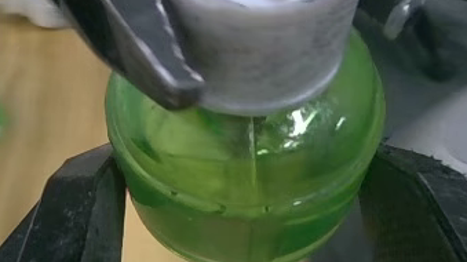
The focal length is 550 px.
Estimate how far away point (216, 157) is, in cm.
7.2
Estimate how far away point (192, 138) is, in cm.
7.3
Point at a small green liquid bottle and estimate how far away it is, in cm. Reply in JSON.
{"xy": [240, 193], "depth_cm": 7.4}
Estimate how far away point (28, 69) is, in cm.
37.4
